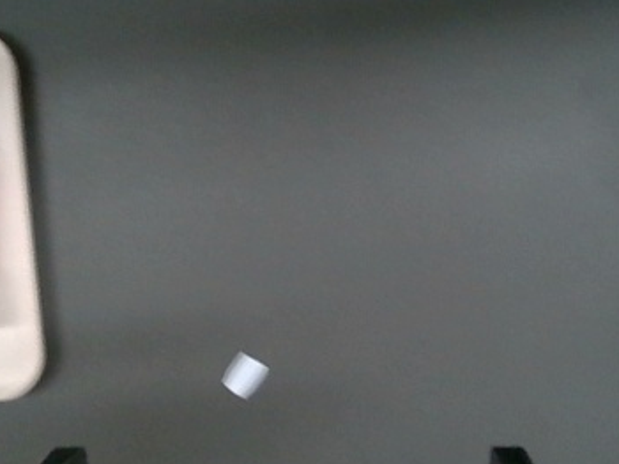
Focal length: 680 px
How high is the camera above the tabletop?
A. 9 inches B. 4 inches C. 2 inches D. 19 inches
D

